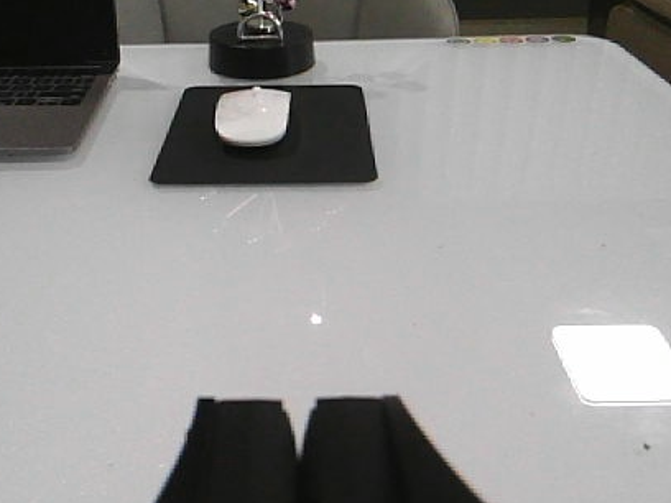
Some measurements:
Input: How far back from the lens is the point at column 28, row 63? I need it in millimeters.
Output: 770 mm
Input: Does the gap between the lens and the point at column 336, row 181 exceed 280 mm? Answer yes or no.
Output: yes
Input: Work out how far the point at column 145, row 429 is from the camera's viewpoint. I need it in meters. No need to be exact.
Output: 0.35 m
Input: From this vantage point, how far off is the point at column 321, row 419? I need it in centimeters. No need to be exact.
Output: 11 cm
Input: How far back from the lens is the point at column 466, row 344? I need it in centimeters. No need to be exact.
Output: 41 cm
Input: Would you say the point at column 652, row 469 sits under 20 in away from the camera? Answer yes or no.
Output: yes
